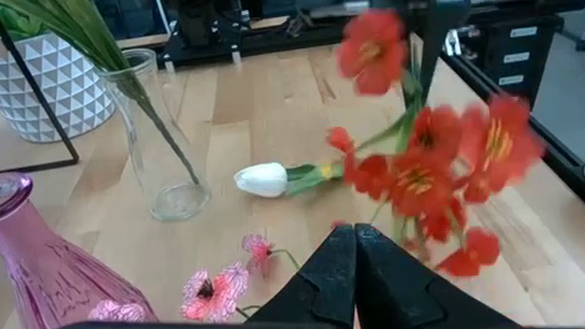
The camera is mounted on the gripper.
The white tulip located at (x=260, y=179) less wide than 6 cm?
yes
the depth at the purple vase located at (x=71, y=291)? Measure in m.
approx. 0.215 m
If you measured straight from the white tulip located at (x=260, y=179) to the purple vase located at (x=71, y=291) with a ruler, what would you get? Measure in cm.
approx. 18.1 cm
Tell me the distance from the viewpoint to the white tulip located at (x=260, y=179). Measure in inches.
approx. 14.3 in
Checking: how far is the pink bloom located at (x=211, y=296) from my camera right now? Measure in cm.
approx. 19.5 cm
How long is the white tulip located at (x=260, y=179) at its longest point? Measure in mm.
approx. 48 mm
